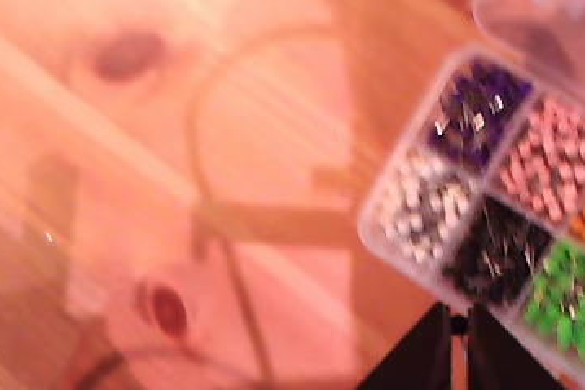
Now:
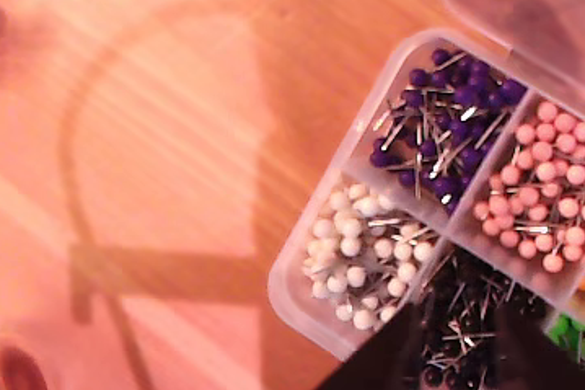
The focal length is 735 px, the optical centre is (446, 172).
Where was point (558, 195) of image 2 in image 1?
[558, 163]
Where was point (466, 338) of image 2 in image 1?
[495, 268]
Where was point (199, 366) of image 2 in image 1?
[300, 294]
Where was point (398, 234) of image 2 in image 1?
[446, 193]
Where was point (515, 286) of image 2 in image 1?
[529, 228]
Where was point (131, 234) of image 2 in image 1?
[252, 198]
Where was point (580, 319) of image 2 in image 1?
[575, 247]
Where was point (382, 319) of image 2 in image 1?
[434, 255]
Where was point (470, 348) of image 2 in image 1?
[497, 275]
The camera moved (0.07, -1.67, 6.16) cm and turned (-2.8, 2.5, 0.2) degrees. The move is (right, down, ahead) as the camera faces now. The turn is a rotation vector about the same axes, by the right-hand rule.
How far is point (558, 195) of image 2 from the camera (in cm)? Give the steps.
Match in image 1: (558, 163)
Lens distortion: small
Corrected for the turn = (558, 163) rotated by (2.8, -2.5, -0.2) degrees = (525, 127)
Disparity in y = 127 - 195 = -68 px
Pixels from centre = 127 - 172 = -45 px
Depth = (focal length · move down - pixels from centre · move ahead) / disparity = (735 · (-1.67) - (-45) · 6.16) / (-68) = (-1227.45 - (-277.2)) / (-68) = -950.25 / (-68) = 14.0 cm
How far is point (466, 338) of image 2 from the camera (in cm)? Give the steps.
Match in image 1: (495, 268)
Lens distortion: small
Corrected for the turn = (495, 268) rotated by (2.8, -2.5, -0.2) degrees = (463, 231)
Disparity in y = 231 - 338 = -107 px
Pixels from centre = 231 - 172 = 59 px
Depth = (focal length · move down - pixels from centre · move ahead) / disparity = (735 · (-1.67) - 59 · 6.16) / (-107) = (-1227.45 - 363.44) / (-107) = -1590.89 / (-107) = 14.9 cm
